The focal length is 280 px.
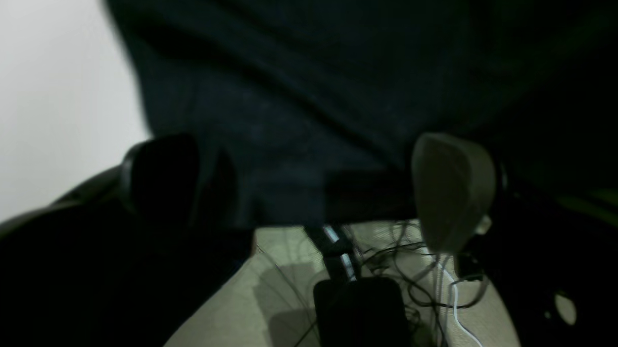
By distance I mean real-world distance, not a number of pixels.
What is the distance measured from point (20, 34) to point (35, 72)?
0.024 m

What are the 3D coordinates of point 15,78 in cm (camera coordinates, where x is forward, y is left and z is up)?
(18.2, 19.5, 6.3)

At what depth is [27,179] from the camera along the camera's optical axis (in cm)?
20.0

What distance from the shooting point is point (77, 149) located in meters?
0.180

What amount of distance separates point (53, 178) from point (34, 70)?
7.1cm

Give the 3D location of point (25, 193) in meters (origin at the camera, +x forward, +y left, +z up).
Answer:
(0.205, 0.212, -0.015)

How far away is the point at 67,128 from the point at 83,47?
5.4 centimetres

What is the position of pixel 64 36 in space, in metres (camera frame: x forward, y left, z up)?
(0.163, 0.144, 0.081)

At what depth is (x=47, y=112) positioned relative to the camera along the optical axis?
0.181 meters

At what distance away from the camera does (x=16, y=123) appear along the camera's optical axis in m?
0.192

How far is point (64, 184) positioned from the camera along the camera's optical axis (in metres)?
0.191

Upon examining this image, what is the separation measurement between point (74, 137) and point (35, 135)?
3.7 centimetres

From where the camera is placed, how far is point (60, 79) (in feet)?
0.562

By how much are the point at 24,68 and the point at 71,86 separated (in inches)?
1.66

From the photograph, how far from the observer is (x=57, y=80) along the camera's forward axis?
0.564 ft

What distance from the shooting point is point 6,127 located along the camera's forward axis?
19.6cm

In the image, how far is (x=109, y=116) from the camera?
0.167 meters
